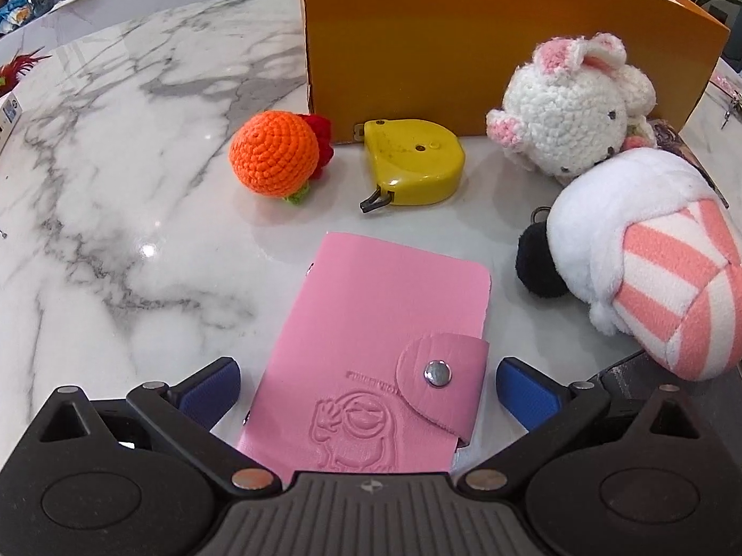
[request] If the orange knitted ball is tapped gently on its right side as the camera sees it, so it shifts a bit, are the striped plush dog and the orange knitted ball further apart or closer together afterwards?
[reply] further apart
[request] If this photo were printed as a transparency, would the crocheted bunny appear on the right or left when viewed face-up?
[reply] right
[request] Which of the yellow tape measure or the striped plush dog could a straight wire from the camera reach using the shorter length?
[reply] the striped plush dog
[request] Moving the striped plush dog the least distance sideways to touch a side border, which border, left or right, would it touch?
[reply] right
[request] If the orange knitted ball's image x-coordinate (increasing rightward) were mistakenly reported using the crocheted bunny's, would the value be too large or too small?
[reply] too large
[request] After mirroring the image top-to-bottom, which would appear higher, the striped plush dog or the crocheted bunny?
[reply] the striped plush dog
